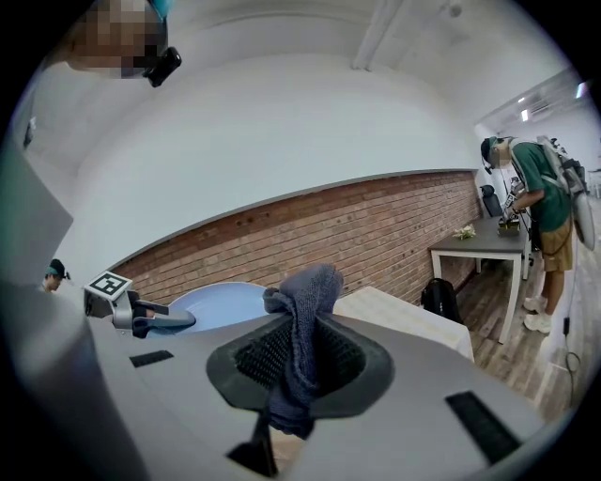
Query: Give the depth of the cloth at (x=303, y=332) relative to the camera.
Result: 3.6in
Query: Less than 16in from the camera: is that where the plate at (x=217, y=305) is?
Result: yes
Query: Figure out whether the spot at (x=412, y=207) or the spot at (x=326, y=336) is nearer the camera.
Result: the spot at (x=326, y=336)
Query: What's the distance from my viewpoint to the spot at (x=285, y=128)?
Result: 33.2in
Query: Find which of the spot at (x=282, y=120) and the spot at (x=388, y=236) lies farther from the camera.
Result: the spot at (x=388, y=236)
Query: Need depth of the spot at (x=249, y=233) from the camera.
Result: 37.0in
Query: Check: the spot at (x=187, y=129) nearer than 13in to camera?
Result: no
